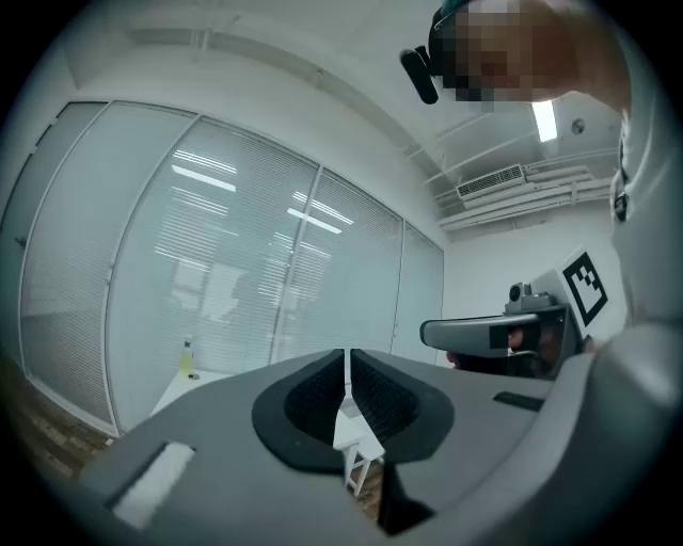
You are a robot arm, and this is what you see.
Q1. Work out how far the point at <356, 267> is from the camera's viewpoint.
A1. Approx. 53.2 in.

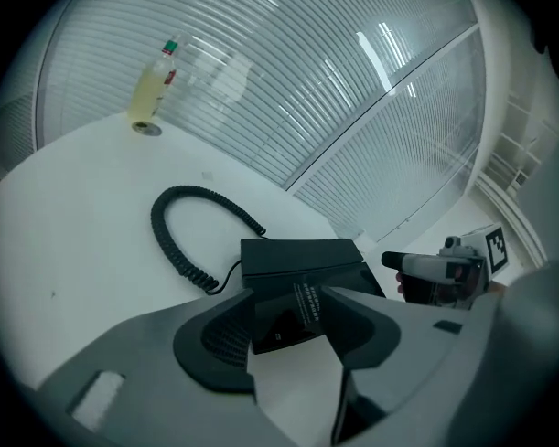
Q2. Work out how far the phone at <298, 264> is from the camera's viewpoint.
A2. Approx. 6.0 in.

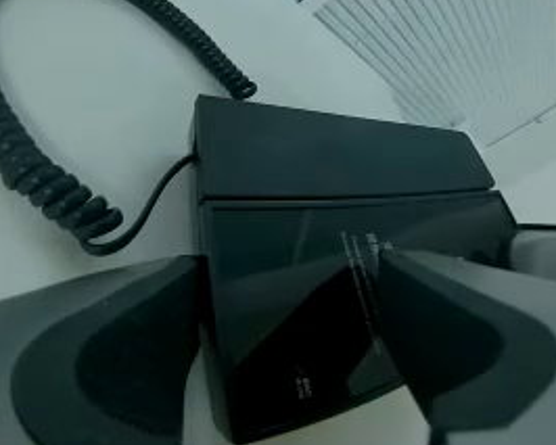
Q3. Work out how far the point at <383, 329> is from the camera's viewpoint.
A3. Approx. 4.5 in.

